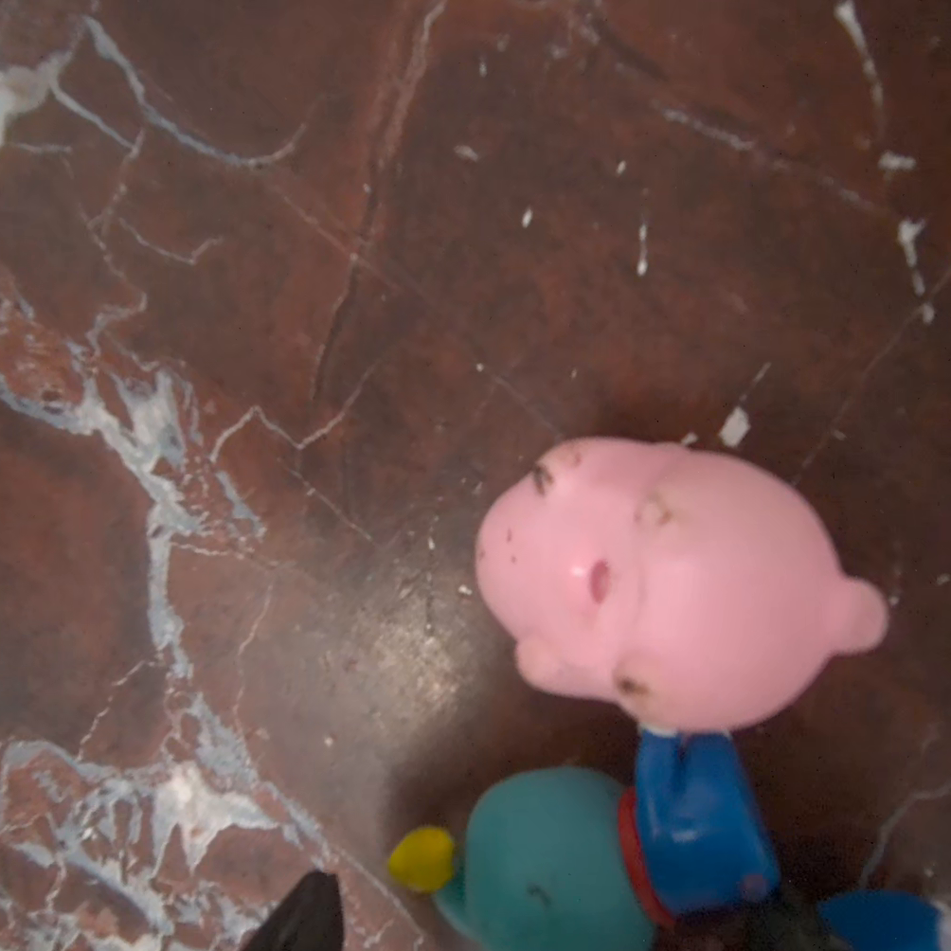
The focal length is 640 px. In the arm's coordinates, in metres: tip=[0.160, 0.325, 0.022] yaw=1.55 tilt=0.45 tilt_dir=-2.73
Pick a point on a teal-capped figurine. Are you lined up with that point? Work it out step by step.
Teal-capped figurine: at (535, 889)
Going straight down, the gripper lands at: (527, 903)
Error right in the picture ≈ 0.003 m
Error up in the picture ≈ 0.009 m
Picture right, in the arm's axes = (cos(yaw), sin(yaw)) = (cos(1.55), sin(1.55)) = (0.021, 1.000)
Picture up, in the arm's axes = (-sin(yaw), cos(yaw)) = (-1.000, 0.021)
Move = error right · picture right + error up · picture up = 0.003 · (0.021, 1.000) + 0.009 · (-1.000, 0.021) = (-0.009, 0.003) m
Goal = tip + move = (0.160, 0.325) + (-0.009, 0.003) = (0.151, 0.328) m
Distance to move = √((-0.009)² + 0.003²) = 0.009 m
Lined up (within 0.02 m)? 0.009 < 0.02, so yes
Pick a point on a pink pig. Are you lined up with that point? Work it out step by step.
Pink pig: at (668, 589)
Going straight down, the gripper lands at: (527, 903)
Error right in the picture ≈ 0.019 m
Error up in the picture ≈ 0.047 m
Picture right, in the arm's axes = (cos(yaw), sin(yaw)) = (cos(1.55), sin(1.55)) = (0.021, 1.000)
Picture up, in the arm's axes = (-sin(yaw), cos(yaw)) = (-1.000, 0.021)
Move = error right · picture right + error up · picture up = 0.019 · (0.021, 1.000) + 0.047 · (-1.000, 0.021) = (-0.047, 0.020) m
Goal = tip + move = (0.160, 0.325) + (-0.047, 0.020) = (0.113, 0.345) m
Distance to move = √((-0.047)² + 0.020²) = 0.051 m
Lined up (within 0.02 m)? 0.051 ≥ 0.02, so no
